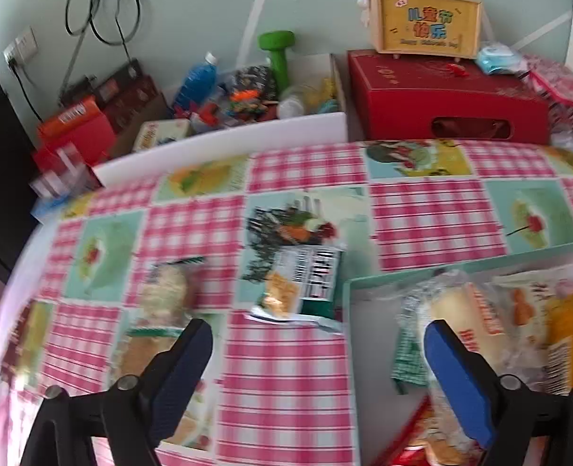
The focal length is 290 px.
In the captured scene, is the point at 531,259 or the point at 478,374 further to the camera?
the point at 531,259

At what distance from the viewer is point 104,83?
0.453 metres

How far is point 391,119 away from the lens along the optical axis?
370 millimetres

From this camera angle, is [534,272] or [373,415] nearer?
[373,415]

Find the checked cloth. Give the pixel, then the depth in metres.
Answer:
[289,373], 0.191 metres

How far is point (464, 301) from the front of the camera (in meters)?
0.119

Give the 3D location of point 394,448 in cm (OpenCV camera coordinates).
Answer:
(6.1, 12.9, 13.0)

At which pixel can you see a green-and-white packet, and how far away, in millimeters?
(303, 285), 206 millimeters

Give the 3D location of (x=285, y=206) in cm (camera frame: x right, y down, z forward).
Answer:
(-0.1, -2.6, 28.6)

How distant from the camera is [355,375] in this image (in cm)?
17.8

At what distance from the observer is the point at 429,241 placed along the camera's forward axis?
23.4 cm

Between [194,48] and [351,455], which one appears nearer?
[351,455]

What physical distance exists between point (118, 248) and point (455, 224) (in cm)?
36.1

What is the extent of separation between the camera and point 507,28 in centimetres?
39.1

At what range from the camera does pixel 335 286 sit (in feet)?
0.662

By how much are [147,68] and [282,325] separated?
0.673 m

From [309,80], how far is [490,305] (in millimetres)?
572

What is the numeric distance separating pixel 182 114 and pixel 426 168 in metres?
0.469

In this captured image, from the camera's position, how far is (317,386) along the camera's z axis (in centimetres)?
18.1

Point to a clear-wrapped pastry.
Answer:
(164, 292)
